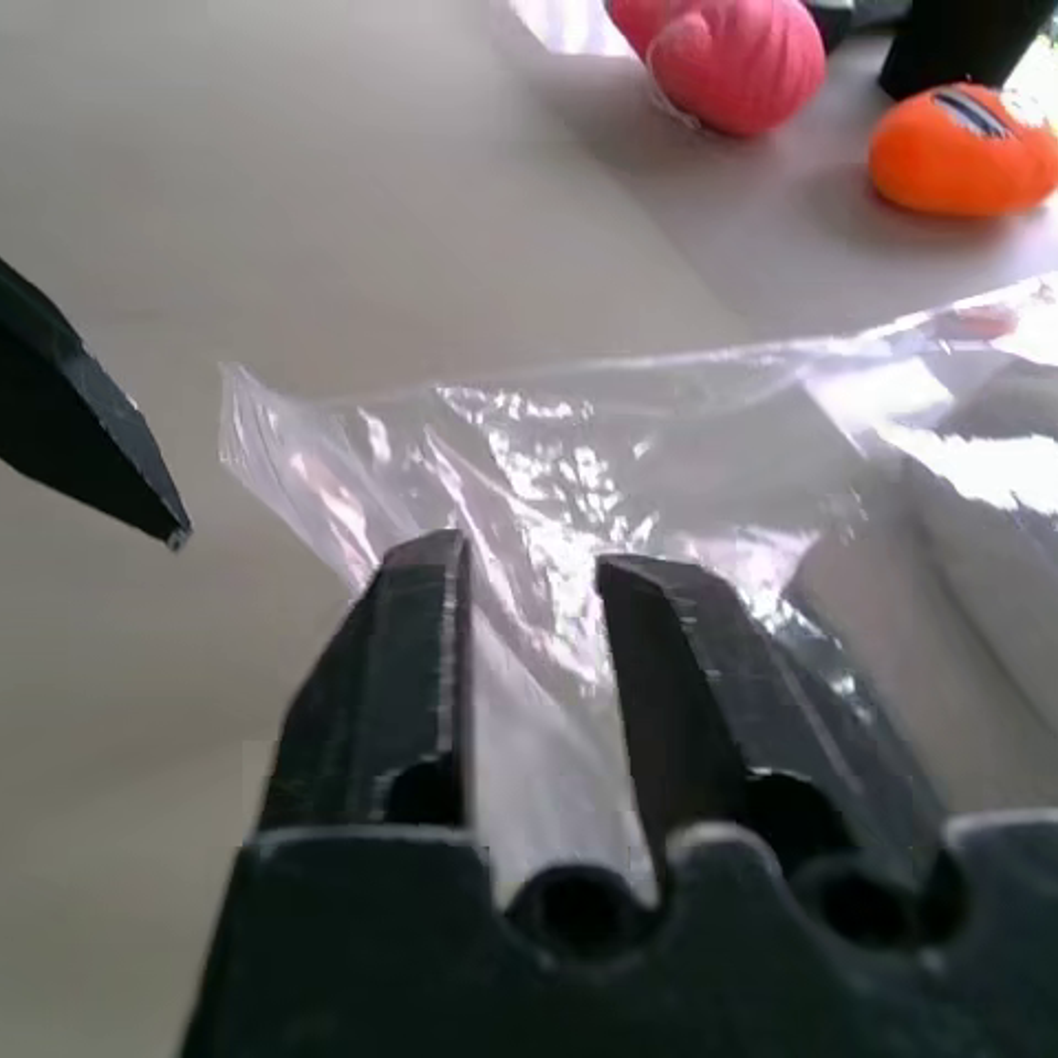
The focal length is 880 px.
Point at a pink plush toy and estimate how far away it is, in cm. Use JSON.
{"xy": [737, 65], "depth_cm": 35.6}
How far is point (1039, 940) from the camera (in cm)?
5.3
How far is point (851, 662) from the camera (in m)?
0.206
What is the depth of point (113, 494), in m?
0.142
